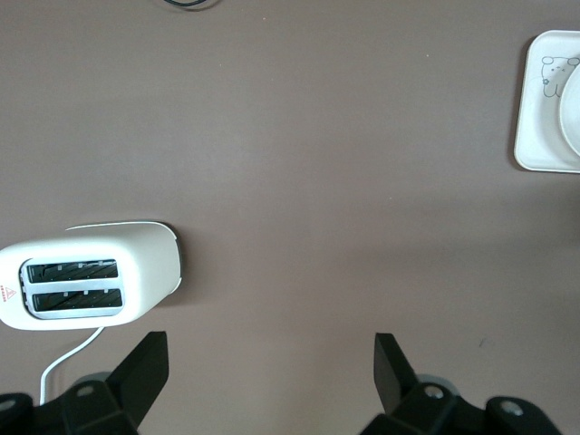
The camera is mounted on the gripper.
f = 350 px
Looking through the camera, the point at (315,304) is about 63.2 cm away.
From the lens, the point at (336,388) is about 64.9 cm away.
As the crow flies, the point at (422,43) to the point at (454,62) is 6.1 cm.
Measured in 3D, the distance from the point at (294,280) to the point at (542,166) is 46.6 cm.
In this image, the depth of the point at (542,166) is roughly 58.9 cm.
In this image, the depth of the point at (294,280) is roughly 62.8 cm.
